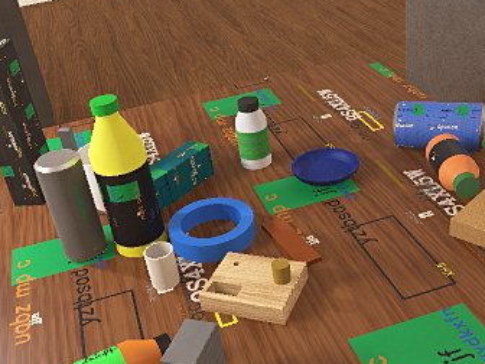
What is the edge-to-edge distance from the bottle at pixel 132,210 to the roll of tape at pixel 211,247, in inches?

Approx. 0.3 inches.

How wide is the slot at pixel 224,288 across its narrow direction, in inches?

Approx. 0.7 inches.

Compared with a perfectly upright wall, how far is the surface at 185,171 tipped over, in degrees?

Approx. 1°.

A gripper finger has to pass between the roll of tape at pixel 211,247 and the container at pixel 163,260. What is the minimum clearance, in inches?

Approx. 1.1 inches.

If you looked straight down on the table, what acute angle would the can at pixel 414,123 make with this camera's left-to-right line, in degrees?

Approx. 20°.

